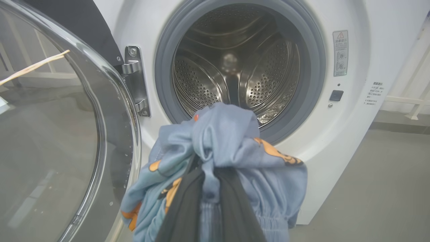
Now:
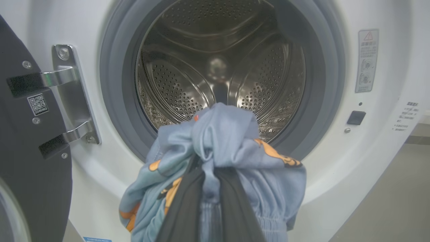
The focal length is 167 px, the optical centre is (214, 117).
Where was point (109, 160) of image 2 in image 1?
[155, 129]
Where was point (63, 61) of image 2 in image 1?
[132, 57]
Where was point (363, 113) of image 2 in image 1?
[341, 92]
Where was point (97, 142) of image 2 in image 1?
[148, 115]
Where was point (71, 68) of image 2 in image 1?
[137, 61]
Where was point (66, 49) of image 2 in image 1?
[135, 49]
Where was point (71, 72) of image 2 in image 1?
[137, 64]
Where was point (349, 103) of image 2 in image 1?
[330, 84]
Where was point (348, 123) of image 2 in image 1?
[330, 99]
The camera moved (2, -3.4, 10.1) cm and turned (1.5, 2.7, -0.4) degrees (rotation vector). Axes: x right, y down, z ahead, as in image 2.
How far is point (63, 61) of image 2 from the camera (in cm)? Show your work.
In image 1: (132, 57)
Lens distortion: too large to triangulate
Depth by eye ≈ 19.3 cm
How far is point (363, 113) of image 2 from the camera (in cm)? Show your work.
In image 1: (341, 92)
Lens distortion: too large to triangulate
Depth by eye ≈ 23.7 cm
